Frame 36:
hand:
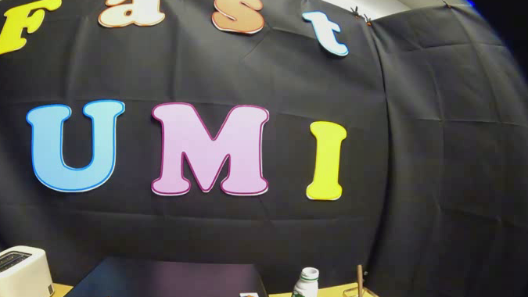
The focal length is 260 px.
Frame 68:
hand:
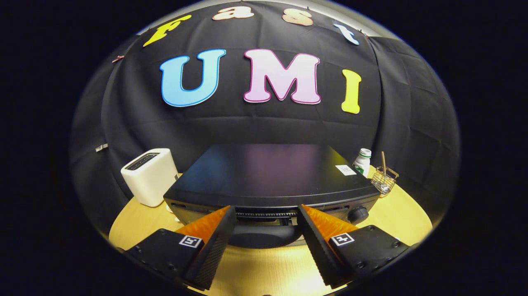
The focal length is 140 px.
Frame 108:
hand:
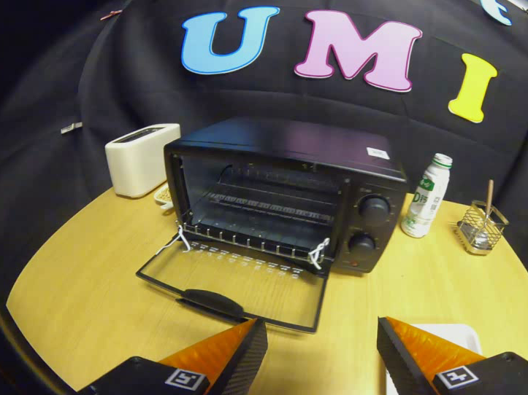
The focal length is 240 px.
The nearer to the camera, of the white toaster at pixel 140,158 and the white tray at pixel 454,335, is the white tray.
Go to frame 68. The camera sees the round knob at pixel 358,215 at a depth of 153 mm.
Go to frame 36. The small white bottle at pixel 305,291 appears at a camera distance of 454 mm.
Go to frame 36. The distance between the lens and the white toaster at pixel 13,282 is 267 mm.
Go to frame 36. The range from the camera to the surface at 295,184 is 865 mm.
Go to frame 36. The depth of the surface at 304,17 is 1016 mm.
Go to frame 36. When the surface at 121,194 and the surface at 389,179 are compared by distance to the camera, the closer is the surface at 121,194.
